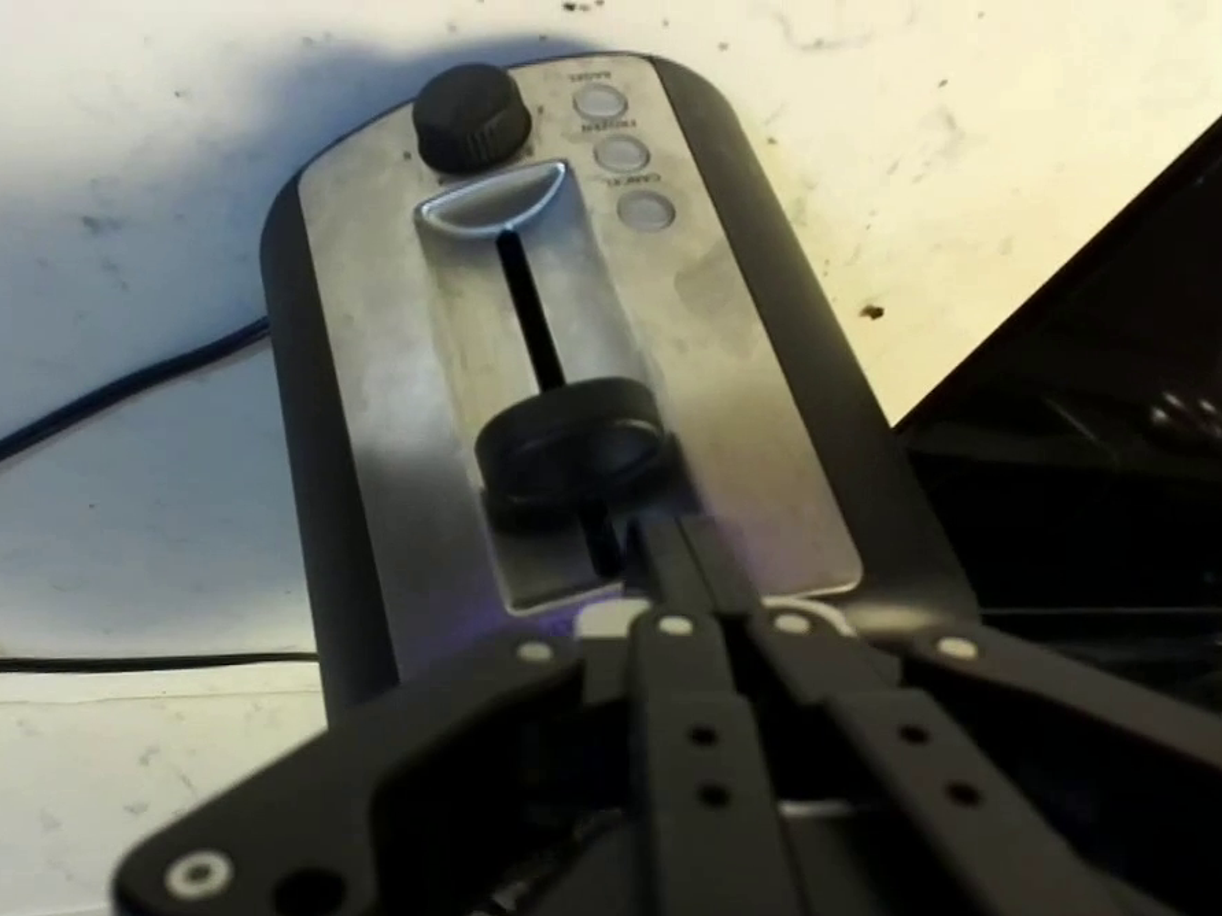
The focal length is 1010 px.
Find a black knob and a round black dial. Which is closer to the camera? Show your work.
Black knob: pixel (572, 446), depth: about 18.9 cm
Round black dial: pixel (469, 118), depth: about 23.1 cm
Comparison: 18.9 < 23.1
Closer: black knob
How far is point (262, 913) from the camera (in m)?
0.085
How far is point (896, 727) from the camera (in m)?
0.098
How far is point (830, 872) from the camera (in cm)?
8.8
